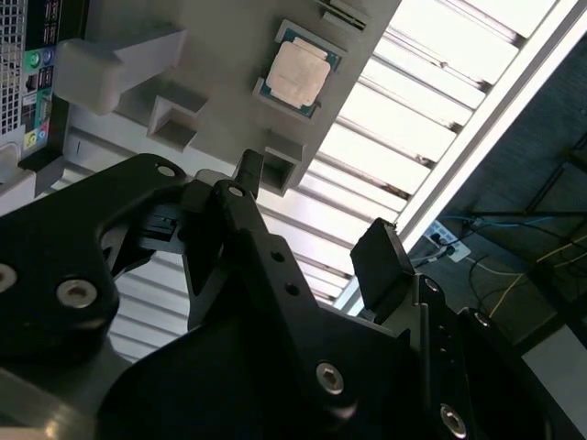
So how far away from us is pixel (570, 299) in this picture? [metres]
Approx. 1.485 metres
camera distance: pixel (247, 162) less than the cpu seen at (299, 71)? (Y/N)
Y
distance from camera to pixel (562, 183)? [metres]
Approx. 1.214 metres
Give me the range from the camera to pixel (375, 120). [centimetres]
Approx. 32.7 centimetres
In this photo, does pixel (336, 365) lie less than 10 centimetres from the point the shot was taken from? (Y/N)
Y
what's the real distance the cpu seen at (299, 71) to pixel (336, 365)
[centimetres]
Approx. 26.6 centimetres
